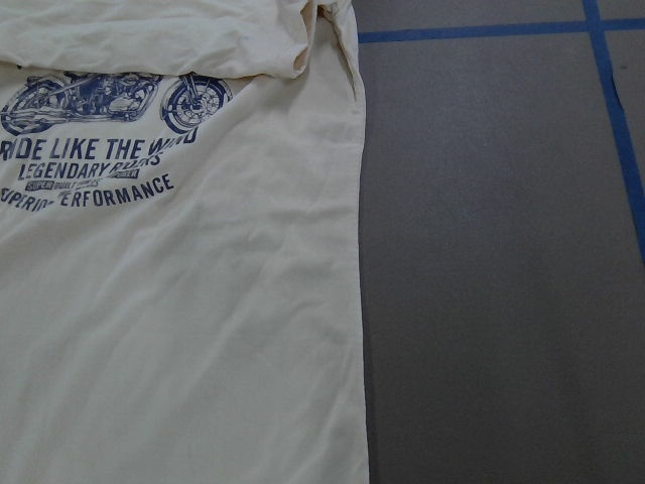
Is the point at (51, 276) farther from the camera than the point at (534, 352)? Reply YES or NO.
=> YES
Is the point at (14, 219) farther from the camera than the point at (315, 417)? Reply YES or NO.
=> YES
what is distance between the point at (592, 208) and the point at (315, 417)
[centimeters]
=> The distance from the point at (592, 208) to the point at (315, 417) is 20.1 cm.
